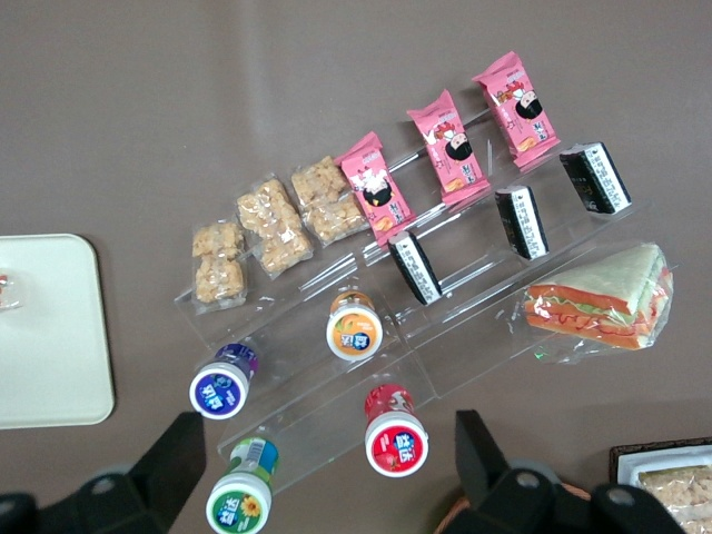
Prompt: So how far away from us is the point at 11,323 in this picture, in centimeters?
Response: 57.6

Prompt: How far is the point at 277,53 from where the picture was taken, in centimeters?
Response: 53.6

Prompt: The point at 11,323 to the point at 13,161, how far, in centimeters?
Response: 21.6

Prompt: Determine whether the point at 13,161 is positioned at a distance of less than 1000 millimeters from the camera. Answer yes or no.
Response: yes

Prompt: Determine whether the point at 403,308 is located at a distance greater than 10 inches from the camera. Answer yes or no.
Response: yes

